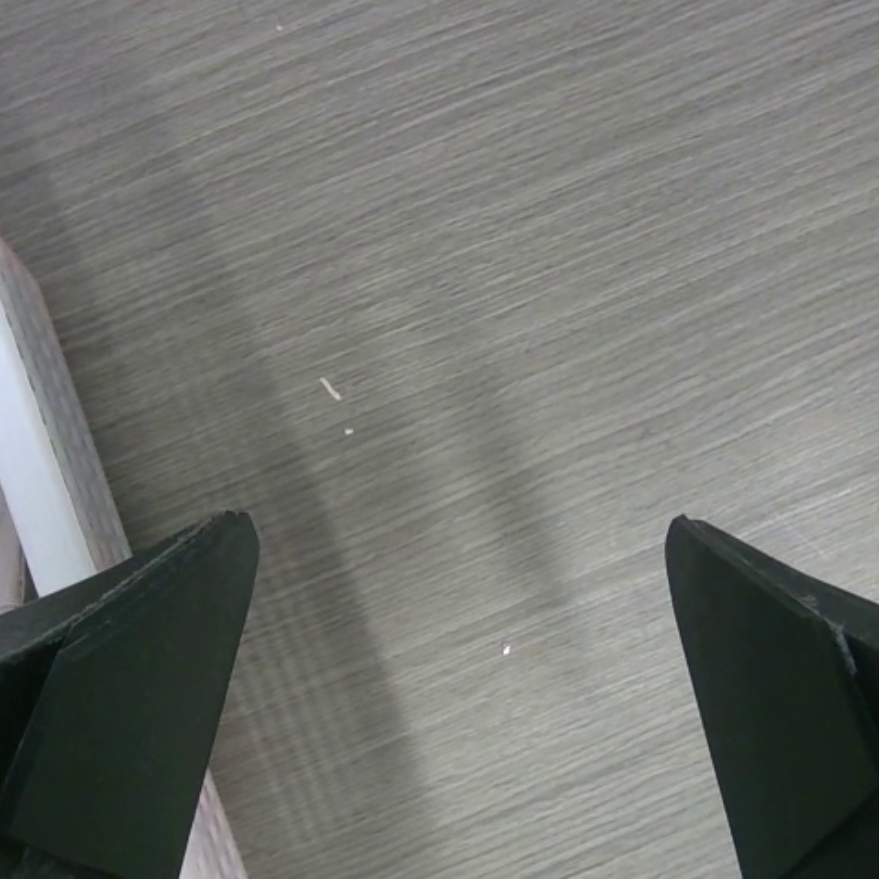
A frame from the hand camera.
Which way do you shift the gripper sideways to widen the gap between it and the white basket located at (28, 412)?
Answer:
right
If the gripper moves 2 centimeters forward, will its fingertips undershoot the white basket located at (28, 412)? Return a boolean.
Answer:
True
